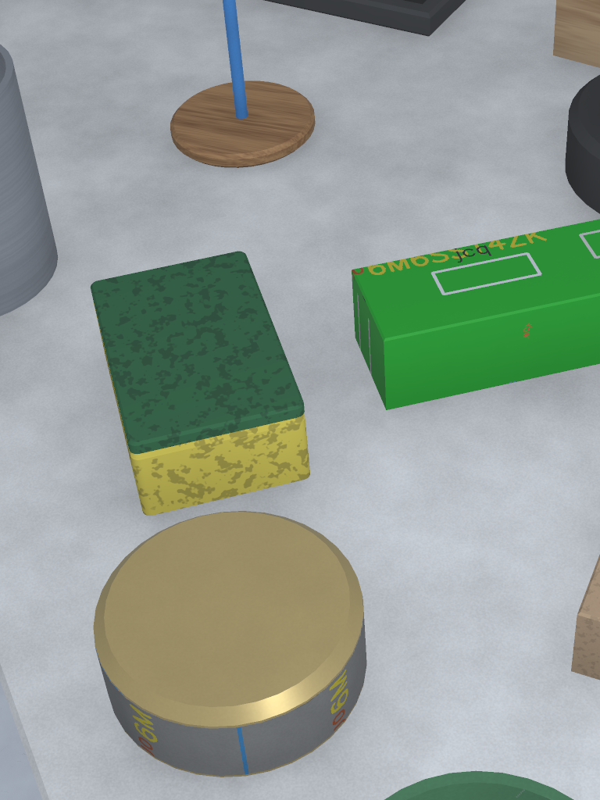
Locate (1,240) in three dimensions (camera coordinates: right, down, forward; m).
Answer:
(-0.126, -0.067, 0.580)

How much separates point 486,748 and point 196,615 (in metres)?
0.099

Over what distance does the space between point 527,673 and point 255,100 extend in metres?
0.366

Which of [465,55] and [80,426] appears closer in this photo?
[80,426]

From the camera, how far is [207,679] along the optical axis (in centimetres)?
41.0

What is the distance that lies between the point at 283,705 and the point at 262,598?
39mm

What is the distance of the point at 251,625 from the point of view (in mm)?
424

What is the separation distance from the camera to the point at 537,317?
1.725 ft

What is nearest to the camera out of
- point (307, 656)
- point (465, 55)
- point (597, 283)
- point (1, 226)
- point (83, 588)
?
point (307, 656)

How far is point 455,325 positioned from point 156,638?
173mm

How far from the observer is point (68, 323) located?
1.948 feet

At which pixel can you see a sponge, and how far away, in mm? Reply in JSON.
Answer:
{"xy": [200, 383], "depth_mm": 501}

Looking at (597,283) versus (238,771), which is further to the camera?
(597,283)

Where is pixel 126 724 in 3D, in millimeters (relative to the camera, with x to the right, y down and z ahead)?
(-54, 101, 428)

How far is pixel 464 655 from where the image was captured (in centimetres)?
45.3

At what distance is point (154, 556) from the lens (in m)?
0.447

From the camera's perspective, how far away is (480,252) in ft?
1.804

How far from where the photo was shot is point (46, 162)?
68.9cm
